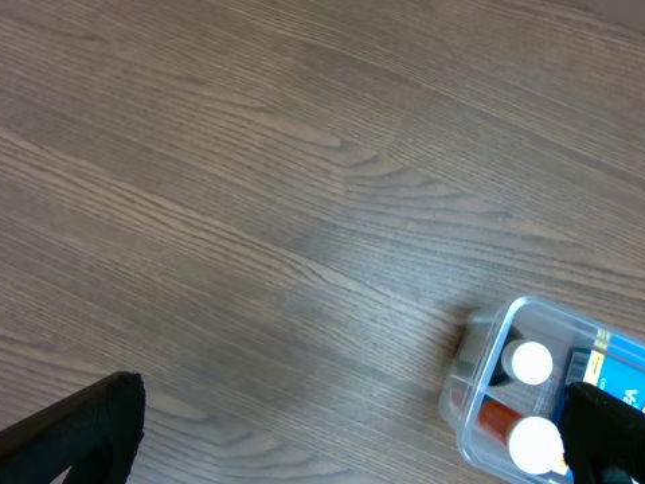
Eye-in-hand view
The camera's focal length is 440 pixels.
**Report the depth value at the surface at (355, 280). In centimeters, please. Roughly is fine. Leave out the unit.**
42

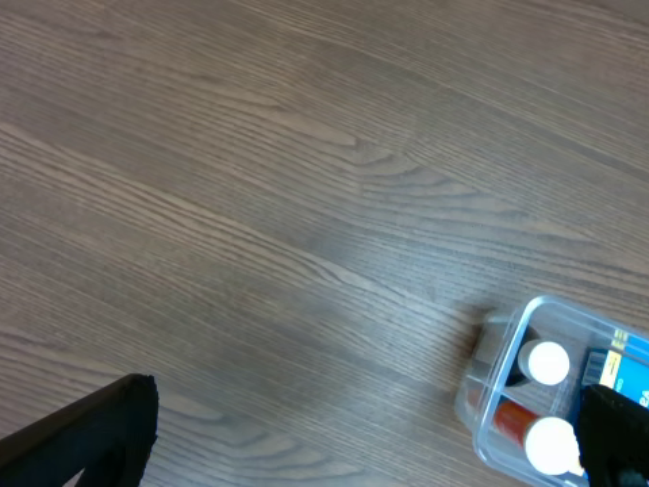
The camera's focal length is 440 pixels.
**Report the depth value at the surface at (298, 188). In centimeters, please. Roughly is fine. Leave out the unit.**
43

